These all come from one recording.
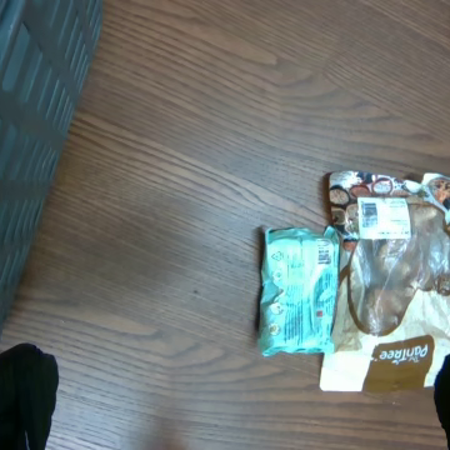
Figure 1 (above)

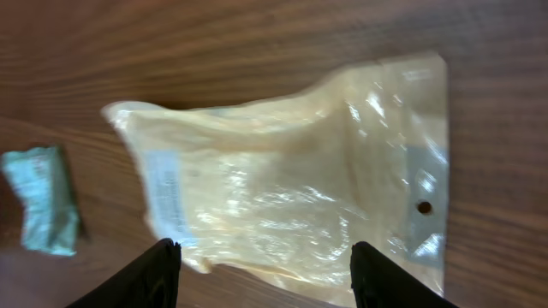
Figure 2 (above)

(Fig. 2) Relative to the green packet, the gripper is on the right.
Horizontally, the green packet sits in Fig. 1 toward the right.
